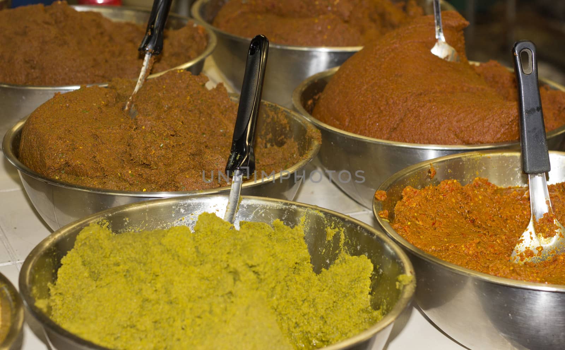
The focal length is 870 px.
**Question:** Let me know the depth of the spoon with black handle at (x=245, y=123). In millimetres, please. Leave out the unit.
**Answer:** 821

